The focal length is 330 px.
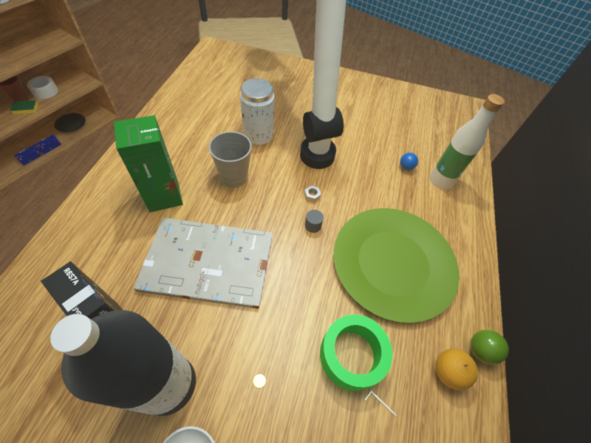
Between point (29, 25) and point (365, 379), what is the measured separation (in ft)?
6.357

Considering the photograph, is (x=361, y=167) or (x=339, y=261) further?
(x=361, y=167)

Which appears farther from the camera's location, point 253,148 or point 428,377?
point 253,148

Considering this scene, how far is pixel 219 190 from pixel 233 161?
0.349ft

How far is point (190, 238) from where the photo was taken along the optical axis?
65.7 centimetres

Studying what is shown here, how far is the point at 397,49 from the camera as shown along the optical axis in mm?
2407

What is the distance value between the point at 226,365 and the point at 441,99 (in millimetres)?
924

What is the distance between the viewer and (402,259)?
0.677m

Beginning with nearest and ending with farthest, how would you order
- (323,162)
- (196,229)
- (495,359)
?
(495,359), (196,229), (323,162)

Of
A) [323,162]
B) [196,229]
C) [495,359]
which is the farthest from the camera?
[323,162]

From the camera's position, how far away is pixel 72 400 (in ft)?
1.663

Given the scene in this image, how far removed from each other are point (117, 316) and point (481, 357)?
1.814 ft

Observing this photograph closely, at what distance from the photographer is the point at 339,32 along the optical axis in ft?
1.926

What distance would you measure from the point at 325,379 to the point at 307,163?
467 millimetres

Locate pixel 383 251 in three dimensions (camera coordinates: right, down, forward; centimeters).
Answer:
(18.0, 6.2, 68.4)

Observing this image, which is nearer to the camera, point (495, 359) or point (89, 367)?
point (89, 367)

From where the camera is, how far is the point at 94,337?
0.276 metres

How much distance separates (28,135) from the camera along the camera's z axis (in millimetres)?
1684

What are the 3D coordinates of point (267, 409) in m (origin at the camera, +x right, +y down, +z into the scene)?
(-0.044, 0.294, 0.519)

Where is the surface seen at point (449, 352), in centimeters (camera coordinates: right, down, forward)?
(25.1, 21.4, 54.1)

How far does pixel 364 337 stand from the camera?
587 mm

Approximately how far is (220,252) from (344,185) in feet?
1.072

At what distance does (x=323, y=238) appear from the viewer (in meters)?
0.695
